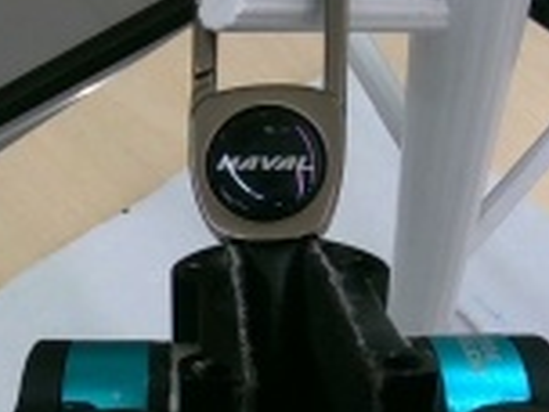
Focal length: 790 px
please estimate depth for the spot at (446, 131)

7.1 inches

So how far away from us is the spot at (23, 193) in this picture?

15.2 inches

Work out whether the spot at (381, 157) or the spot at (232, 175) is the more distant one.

the spot at (381, 157)

